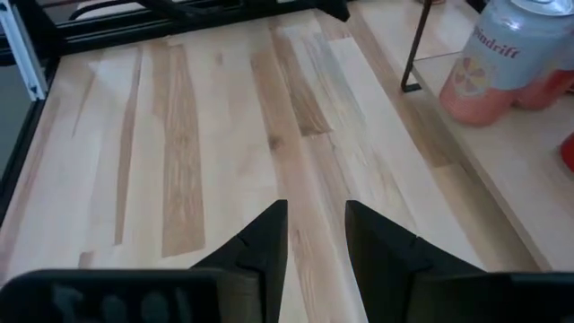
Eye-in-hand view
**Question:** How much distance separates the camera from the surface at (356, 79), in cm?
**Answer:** About 42.7 cm from the camera.

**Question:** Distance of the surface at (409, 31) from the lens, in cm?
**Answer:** 48.0 cm from the camera.

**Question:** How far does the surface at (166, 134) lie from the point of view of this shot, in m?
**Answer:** Maybe 0.398 m.

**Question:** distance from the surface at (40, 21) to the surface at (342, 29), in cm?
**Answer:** Estimated: 49.4 cm.

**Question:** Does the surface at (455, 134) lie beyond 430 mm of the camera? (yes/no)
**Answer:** no

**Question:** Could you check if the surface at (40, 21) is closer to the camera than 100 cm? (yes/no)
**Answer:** yes

